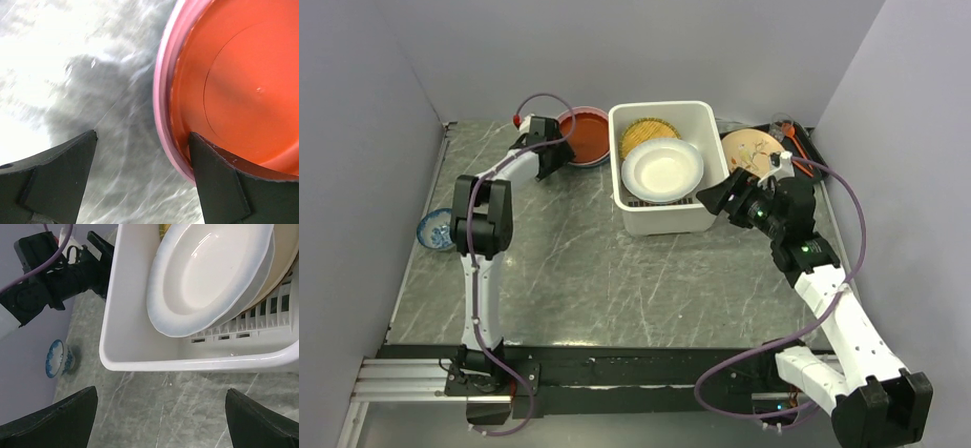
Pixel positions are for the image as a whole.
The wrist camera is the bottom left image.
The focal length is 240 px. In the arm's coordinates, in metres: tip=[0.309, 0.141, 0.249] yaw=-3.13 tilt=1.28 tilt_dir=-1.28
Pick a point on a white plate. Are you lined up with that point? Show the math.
White plate: pixel (212, 273)
Spot straight below the gripper: (287, 414)
Gap right in the image ~ -0.040 m
Gap up in the image ~ 0.185 m
Image right, in the arm's axes = (cos(yaw), sin(yaw)) = (cos(-3.13), sin(-3.13)) = (-1.000, -0.012)
Image up, in the arm's axes = (-sin(yaw), cos(yaw)) = (0.012, -1.000)
Move = gap right * image right + gap up * image up = -0.040 * (-1.000, -0.012) + 0.185 * (0.012, -1.000) = (0.042, -0.185) m
Goal = tip + move = (0.309, 0.141) + (0.042, -0.185) = (0.351, -0.044) m
Length of the move = sqrt(0.042**2 + (-0.185)**2) = 0.190 m
Lined up (within 0.02 m)? 0.190 >= 0.02, so no
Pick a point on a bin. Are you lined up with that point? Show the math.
Bin: pixel (212, 360)
Spot straight below the gripper: (287, 414)
Gap right in the image ~ -0.004 m
Gap up in the image ~ 0.037 m
Image right, in the arm's axes = (cos(yaw), sin(yaw)) = (cos(-3.13), sin(-3.13)) = (-1.000, -0.012)
Image up, in the arm's axes = (-sin(yaw), cos(yaw)) = (0.012, -1.000)
Move = gap right * image right + gap up * image up = -0.004 * (-1.000, -0.012) + 0.037 * (0.012, -1.000) = (0.004, -0.037) m
Goal = tip + move = (0.309, 0.141) + (0.004, -0.037) = (0.313, 0.104) m
Length of the move = sqrt(0.004**2 + (-0.037)**2) = 0.037 m
Lined up (within 0.02 m)? 0.037 >= 0.02, so no
